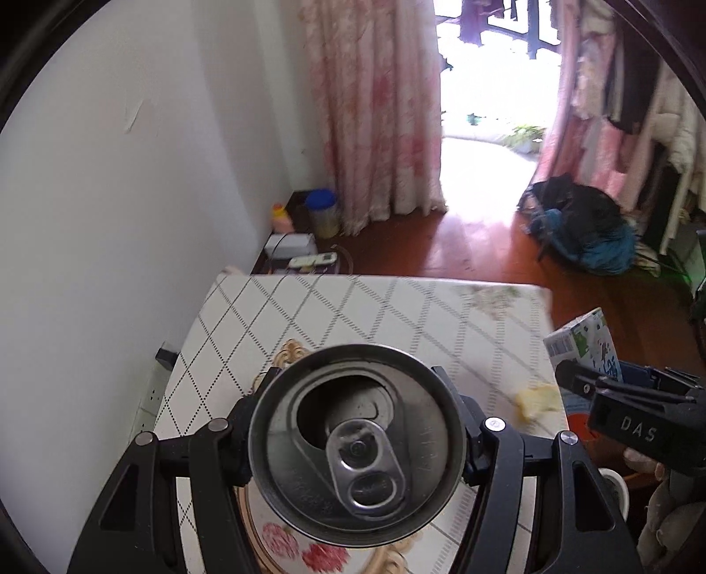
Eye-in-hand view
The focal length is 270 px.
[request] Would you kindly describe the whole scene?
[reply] A black gripper holds an opened metal drink can above a white table covered with a diamond and floral pattern. Behind the table are a reddish-brown floor, pink floral curtains and a bright opening to the outside. Clothes hang on the right, and a few containers and small items sit on the floor by the white wall.
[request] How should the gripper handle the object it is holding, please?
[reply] Keep the opened can upright and grip it gently, so that it doesn't get crushed or spill anything left inside.
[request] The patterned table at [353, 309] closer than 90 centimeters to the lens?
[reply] yep
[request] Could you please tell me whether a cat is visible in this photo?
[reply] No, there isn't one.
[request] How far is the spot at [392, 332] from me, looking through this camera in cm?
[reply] 35.9 centimeters
